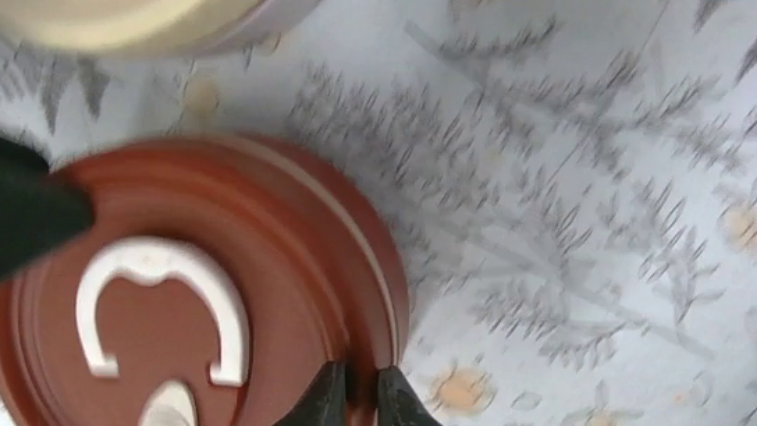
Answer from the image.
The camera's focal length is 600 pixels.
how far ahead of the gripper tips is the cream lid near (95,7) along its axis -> Close to 5.2 centimetres.
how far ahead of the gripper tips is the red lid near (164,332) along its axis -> Close to 1.2 centimetres.
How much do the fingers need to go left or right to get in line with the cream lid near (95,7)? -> Around 5.8 centimetres left.
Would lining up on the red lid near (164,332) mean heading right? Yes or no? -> No.
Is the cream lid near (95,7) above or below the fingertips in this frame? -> The cream lid near (95,7) appears above the fingertips in the frame.
